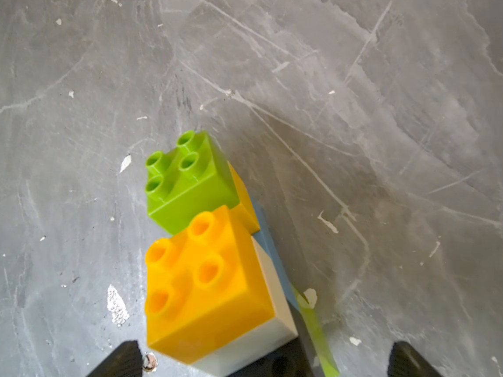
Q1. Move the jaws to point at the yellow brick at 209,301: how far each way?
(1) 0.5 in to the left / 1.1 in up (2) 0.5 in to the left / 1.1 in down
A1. (1) 0.5 in to the left / 1.1 in up

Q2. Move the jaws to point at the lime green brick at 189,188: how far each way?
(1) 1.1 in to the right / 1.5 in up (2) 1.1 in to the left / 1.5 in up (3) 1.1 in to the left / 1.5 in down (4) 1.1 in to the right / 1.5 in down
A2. (2) 1.1 in to the left / 1.5 in up

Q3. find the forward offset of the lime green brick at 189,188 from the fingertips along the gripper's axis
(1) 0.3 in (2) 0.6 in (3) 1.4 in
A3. (3) 1.4 in

